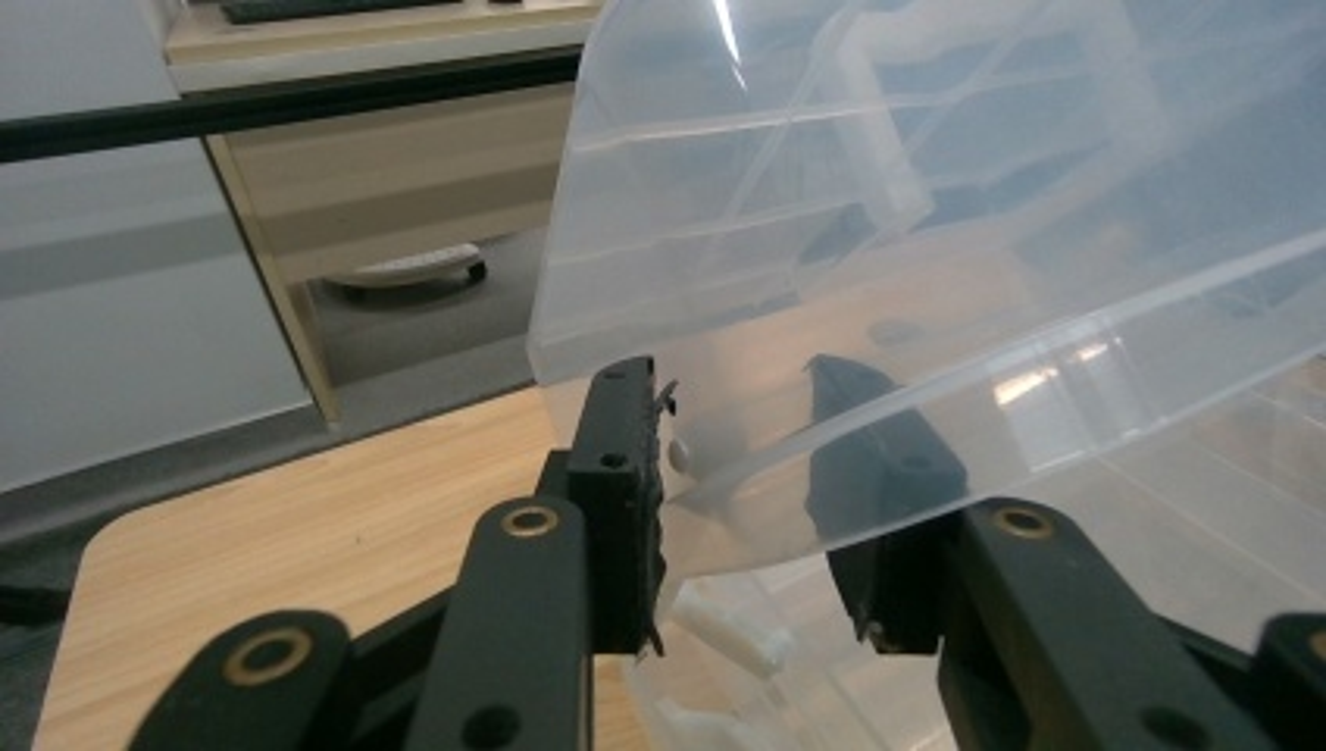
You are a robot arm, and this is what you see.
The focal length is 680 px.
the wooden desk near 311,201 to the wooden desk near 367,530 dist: 104.0 cm
